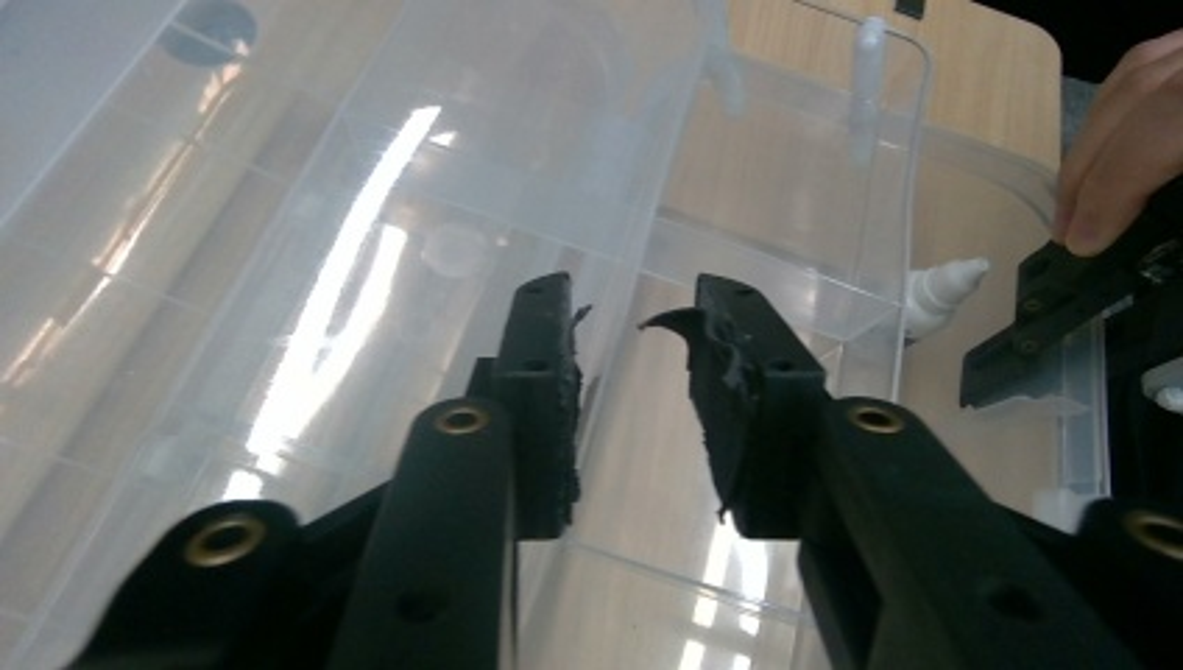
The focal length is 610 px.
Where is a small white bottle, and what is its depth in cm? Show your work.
Pixel: (941, 286)
Endpoints: (911, 271), (956, 309)
Apparent span = sqrt((956 - 911)**2 + (309 - 271)**2) = 59 px
Actual span ~ 2.5 cm
Distance = focal length * actual span / apparent span = 610 * 2.5 / 59 = 25.8 cm
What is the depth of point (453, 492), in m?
0.063
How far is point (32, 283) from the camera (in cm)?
27.6
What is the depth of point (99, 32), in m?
0.328
